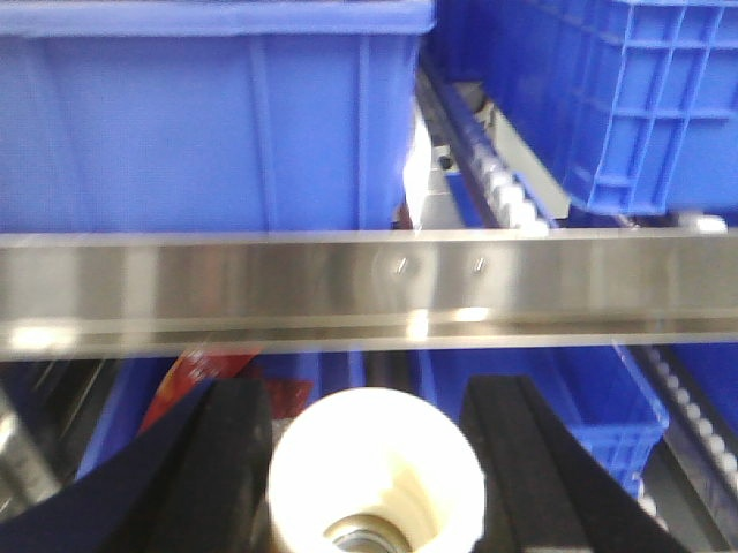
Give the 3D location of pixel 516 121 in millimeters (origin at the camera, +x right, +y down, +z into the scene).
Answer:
(175, -142, 616)

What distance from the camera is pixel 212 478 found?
85mm

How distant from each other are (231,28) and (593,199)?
299 mm

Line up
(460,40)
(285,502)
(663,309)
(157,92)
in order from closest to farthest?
(285,502) → (157,92) → (663,309) → (460,40)

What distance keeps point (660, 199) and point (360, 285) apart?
0.24m

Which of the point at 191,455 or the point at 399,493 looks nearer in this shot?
the point at 191,455

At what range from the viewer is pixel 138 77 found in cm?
33.2

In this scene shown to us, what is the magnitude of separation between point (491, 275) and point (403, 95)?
14.4 cm

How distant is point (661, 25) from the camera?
363 mm

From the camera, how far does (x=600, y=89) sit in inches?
16.37

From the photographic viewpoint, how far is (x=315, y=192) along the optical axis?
0.38 meters

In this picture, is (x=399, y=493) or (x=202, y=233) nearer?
(x=399, y=493)

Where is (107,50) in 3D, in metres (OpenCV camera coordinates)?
(-0.142, -0.115, 0.322)

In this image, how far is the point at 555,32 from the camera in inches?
18.96

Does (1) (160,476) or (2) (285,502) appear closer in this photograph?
(1) (160,476)

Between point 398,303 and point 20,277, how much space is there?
0.26 metres

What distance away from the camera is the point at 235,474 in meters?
0.09

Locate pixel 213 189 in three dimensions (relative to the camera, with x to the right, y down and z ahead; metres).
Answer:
(-0.096, -0.041, 0.376)

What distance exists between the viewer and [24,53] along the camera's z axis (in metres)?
0.32

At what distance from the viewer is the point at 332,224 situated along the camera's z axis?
1.305ft

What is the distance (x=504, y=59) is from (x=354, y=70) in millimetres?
364

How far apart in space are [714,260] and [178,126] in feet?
1.25

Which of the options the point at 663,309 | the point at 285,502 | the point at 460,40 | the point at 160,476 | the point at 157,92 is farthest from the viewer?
the point at 460,40
